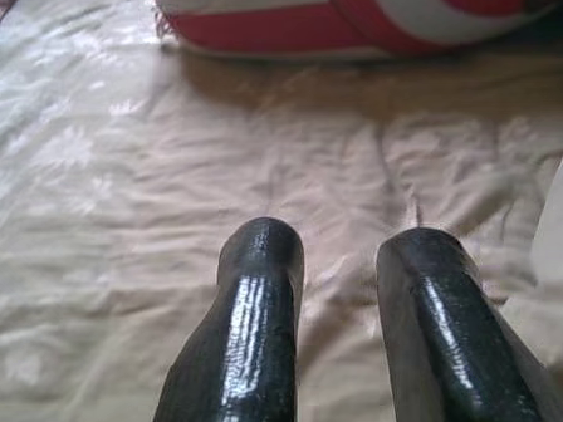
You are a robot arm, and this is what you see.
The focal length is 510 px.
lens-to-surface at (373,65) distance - 713 millimetres
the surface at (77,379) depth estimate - 383 millimetres
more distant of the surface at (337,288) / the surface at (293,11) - The surface at (293,11)
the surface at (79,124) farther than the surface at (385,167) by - 112 millimetres
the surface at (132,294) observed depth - 442 millimetres
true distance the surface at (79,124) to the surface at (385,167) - 393 millimetres
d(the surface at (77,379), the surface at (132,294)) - 84 millimetres
